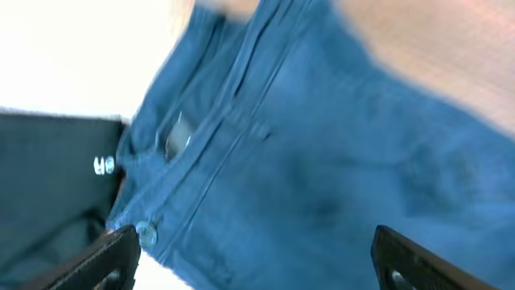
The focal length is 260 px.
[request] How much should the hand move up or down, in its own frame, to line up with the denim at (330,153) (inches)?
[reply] The gripper's vertical error to the denim at (330,153), expressed in its own frame, is 1.4 inches down.
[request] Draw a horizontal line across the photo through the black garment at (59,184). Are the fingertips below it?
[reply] Yes.
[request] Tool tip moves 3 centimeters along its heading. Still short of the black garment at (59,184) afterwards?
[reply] yes
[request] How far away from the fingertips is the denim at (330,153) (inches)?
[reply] The separation between the fingertips and the denim at (330,153) measures 6.0 inches.
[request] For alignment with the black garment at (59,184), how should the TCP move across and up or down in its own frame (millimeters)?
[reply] To center the black garment at (59,184) on the tool axis, the gripper moves 128 millimeters to the left and 25 millimeters down.
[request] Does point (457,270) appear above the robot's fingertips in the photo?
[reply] No.
